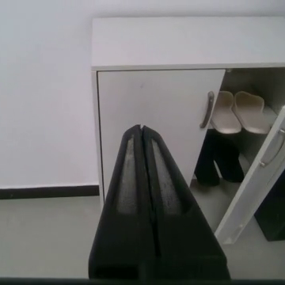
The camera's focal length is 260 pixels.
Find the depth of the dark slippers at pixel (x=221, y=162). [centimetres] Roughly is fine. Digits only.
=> 94
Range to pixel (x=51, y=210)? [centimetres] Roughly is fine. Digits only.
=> 113
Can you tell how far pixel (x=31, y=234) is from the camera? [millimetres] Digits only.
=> 1054
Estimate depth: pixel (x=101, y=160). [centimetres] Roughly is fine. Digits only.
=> 61
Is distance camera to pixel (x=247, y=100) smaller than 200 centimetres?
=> yes
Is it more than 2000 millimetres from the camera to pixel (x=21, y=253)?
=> no
